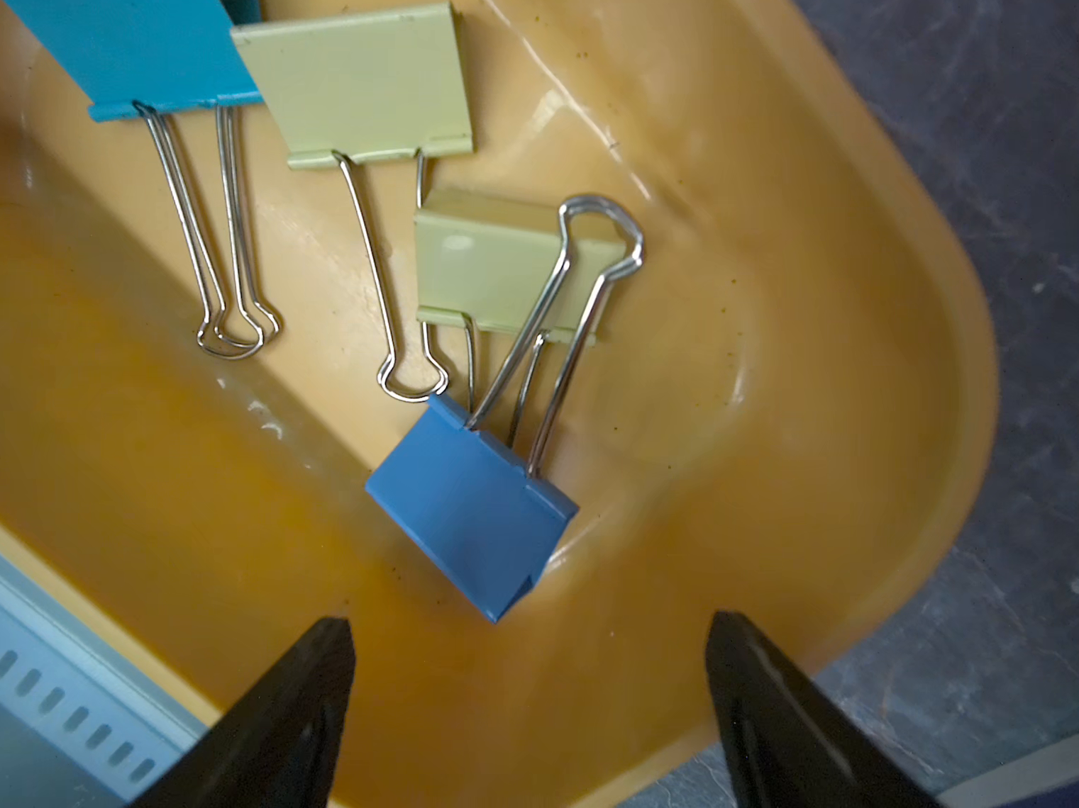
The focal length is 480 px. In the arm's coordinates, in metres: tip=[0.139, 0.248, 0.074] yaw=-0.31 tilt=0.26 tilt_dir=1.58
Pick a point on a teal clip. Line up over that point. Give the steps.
Teal clip: at (130, 32)
Going straight down, the gripper lands at: (535, 563)
Offset right in the picture ≈ -0.102 m
Offset up in the picture ≈ 0.121 m
Picture right, in the arm's axes = (cos(yaw), sin(yaw)) = (cos(-0.31), sin(-0.31)) = (0.952, -0.305)
Picture up, in the arm's axes = (-sin(yaw), cos(yaw)) = (0.305, 0.952)
Move = offset right · picture right + offset up · picture up = -0.102 · (0.952, -0.305) + 0.121 · (0.305, 0.952) = (-0.060, 0.146) m
New position = tip + move = (0.139, 0.248) + (-0.060, 0.146) = (0.079, 0.394) m
Length of the move = √((-0.060)² + 0.146²) = 0.158 m
Lined up already (within 0.02 m)? 0.158 ≥ 0.02, so no
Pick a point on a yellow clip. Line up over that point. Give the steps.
Yellow clip: at (492, 259)
Going straight down, the gripper lands at: (535, 563)
Offset right in the picture ≈ -0.012 m
Offset up in the picture ≈ 0.071 m
Picture right, in the arm's axes = (cos(yaw), sin(yaw)) = (cos(-0.31), sin(-0.31)) = (0.952, -0.305)
Picture up, in the arm's axes = (-sin(yaw), cos(yaw)) = (0.305, 0.952)
Move = offset right · picture right + offset up · picture up = -0.012 · (0.952, -0.305) + 0.071 · (0.305, 0.952) = (0.010, 0.071) m
New position = tip + move = (0.139, 0.248) + (0.010, 0.071) = (0.149, 0.319) m
Length of the move = √(0.010² + 0.071²) = 0.072 m
Lined up already (within 0.02 m)? 0.072 ≥ 0.02, so no
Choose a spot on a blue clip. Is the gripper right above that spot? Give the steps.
Blue clip: at (469, 503)
Going straight down, the gripper lands at: (535, 563)
Offset right in the picture ≈ -0.018 m
Offset up in the picture ≈ 0.011 m
Picture right, in the arm's axes = (cos(yaw), sin(yaw)) = (cos(-0.31), sin(-0.31)) = (0.952, -0.305)
Picture up, in the arm's axes = (-sin(yaw), cos(yaw)) = (0.305, 0.952)
Move = offset right · picture right + offset up · picture up = -0.018 · (0.952, -0.305) + 0.011 · (0.305, 0.952) = (-0.014, 0.016) m
New position = tip + move = (0.139, 0.248) + (-0.014, 0.016) = (0.125, 0.264) m
Length of the move = √((-0.014)² + 0.016²) = 0.021 m
Lined up (within 0.02 m)? 0.021 ≥ 0.02, so no
